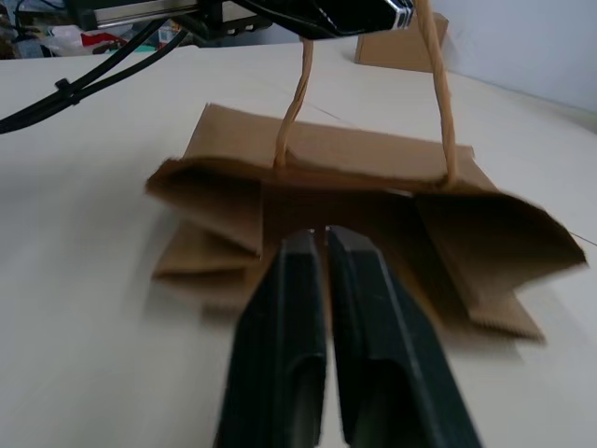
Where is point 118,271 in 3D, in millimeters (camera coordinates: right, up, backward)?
(-97, -28, -205)

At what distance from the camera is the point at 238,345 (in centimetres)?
6.4

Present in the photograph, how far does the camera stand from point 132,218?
245mm

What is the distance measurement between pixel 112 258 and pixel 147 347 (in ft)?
0.233

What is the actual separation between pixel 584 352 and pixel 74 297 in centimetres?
26.3

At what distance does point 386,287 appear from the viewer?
67 mm

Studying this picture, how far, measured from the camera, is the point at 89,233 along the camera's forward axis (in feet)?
0.760

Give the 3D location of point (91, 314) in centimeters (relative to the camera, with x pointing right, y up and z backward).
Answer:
(-9.9, -4.6, -18.1)

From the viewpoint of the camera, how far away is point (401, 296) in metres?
0.067

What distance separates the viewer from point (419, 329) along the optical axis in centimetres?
6.3

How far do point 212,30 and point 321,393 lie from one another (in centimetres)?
15.7

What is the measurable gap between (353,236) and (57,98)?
0.644 ft

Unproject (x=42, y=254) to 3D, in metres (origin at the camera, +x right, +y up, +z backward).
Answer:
(-0.146, -0.020, -0.214)

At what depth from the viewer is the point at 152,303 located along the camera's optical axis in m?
0.186

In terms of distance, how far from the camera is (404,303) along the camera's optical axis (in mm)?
66

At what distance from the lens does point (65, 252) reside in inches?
8.53
